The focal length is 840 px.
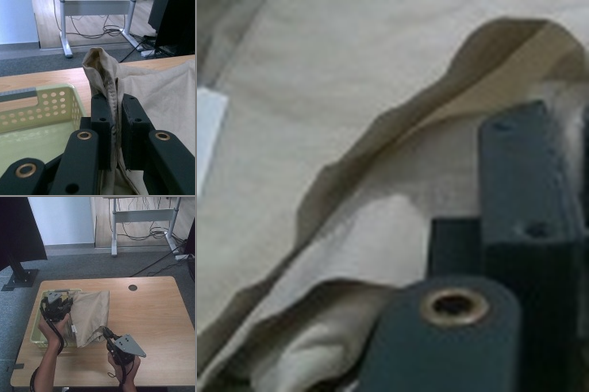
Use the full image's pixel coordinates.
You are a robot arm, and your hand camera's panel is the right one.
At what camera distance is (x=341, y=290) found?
140 millimetres

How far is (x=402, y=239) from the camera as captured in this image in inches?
5.42

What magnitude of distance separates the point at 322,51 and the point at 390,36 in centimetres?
1.9

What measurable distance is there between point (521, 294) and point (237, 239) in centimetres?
12.9

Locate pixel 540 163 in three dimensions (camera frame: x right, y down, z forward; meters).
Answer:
(0.017, -0.004, 0.094)

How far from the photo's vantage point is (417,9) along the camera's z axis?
231 mm

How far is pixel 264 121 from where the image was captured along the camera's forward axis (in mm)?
218

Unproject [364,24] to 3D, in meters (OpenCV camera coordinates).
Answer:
(-0.007, -0.047, 0.231)

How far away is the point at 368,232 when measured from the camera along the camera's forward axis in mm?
140

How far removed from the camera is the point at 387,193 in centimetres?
15.0

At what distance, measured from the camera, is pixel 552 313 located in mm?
80

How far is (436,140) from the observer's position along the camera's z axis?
154 millimetres

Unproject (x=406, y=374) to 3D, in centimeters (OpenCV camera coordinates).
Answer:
(0.1, 1.3, 6.4)

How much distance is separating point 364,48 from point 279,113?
0.029m

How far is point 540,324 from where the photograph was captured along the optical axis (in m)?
0.080
